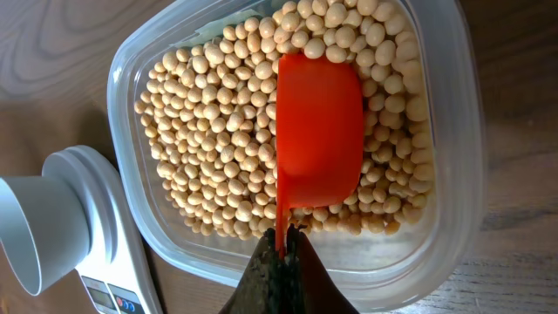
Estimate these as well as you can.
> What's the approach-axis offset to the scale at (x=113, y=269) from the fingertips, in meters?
Around 0.156 m to go.
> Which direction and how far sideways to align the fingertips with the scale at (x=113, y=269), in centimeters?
Looks like 18.1 cm left.
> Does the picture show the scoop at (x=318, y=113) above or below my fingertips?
In the picture, the scoop at (x=318, y=113) is above the fingertips.
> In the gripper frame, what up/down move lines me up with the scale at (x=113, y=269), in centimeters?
It's 17.3 cm down in the gripper's frame.
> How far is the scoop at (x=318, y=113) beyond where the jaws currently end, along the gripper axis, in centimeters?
About 2.4 cm, forward only.
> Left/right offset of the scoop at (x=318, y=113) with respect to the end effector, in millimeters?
15 mm right, more or less.
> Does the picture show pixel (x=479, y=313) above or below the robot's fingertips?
Pixel (x=479, y=313) appears below the robot's fingertips in the picture.
